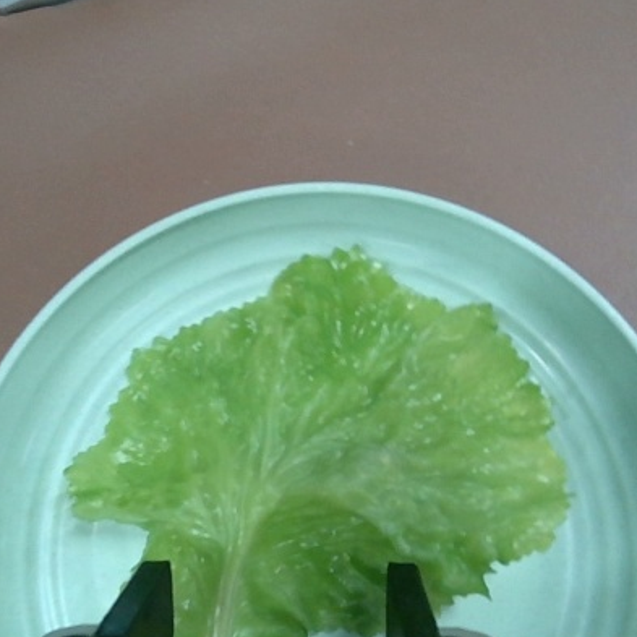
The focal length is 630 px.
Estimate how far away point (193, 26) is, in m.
0.245
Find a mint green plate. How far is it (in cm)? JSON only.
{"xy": [629, 587], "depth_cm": 17.0}
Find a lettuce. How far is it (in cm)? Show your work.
Location: (337, 428)
Opposite edges: (161, 339), (378, 631)
Span in the image = √((378 - 161)² + (631 - 339)²) = 364 px
Physical span ≈ 10.2 cm
Distance from the camera = focal length · physical span / span in the image = 630 · 10.2 / 364 = 17.7 cm
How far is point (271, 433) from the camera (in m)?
0.167
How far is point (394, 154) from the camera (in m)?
0.226
